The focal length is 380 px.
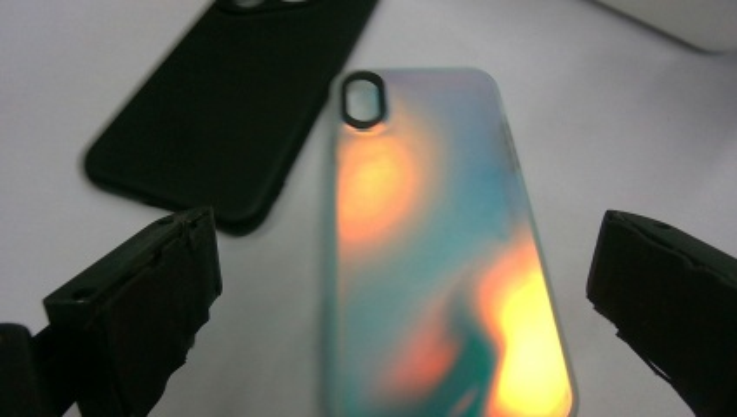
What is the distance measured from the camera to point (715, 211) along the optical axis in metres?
0.154

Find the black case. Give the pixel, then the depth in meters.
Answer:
(225,105), 0.157 meters

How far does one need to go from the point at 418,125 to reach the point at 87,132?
0.143m

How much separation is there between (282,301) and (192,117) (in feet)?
0.277

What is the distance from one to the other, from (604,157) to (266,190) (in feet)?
0.471

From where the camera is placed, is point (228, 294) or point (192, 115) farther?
point (192, 115)

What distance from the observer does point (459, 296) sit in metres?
0.134

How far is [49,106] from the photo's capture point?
0.547ft

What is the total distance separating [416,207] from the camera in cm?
14.9

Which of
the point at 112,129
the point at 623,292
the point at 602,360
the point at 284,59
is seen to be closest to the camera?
the point at 623,292

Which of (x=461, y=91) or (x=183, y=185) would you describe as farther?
(x=461, y=91)

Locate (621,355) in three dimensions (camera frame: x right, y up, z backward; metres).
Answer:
(0.086, -0.050, -0.127)

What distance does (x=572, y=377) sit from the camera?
0.123m

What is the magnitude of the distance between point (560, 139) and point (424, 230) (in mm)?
78

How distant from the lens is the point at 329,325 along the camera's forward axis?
5.04 inches

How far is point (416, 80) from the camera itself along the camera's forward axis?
0.180 metres

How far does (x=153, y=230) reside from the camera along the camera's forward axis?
0.077 meters

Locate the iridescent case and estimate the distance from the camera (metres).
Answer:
(435, 261), 0.140 metres

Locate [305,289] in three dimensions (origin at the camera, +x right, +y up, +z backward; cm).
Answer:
(-2.2, -2.8, -13.4)
